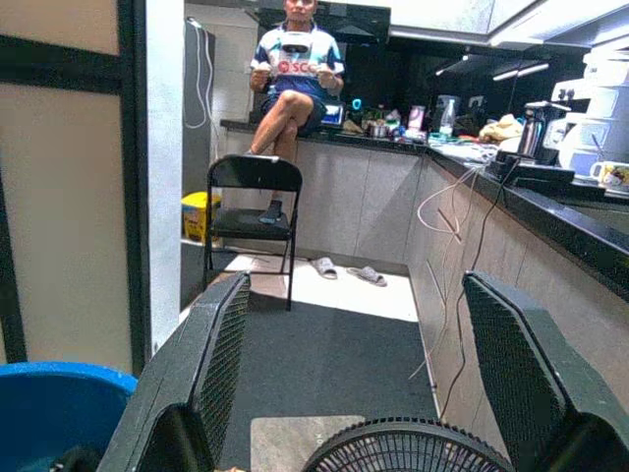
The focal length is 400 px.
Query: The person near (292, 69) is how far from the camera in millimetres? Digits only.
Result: 1773
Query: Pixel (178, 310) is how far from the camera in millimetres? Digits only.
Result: 1256
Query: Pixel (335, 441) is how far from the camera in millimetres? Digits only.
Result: 465
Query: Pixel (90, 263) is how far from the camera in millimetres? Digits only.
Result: 915
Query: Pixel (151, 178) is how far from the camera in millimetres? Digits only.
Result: 1006
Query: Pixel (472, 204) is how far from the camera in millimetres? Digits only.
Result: 1143
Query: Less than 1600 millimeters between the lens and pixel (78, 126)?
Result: yep
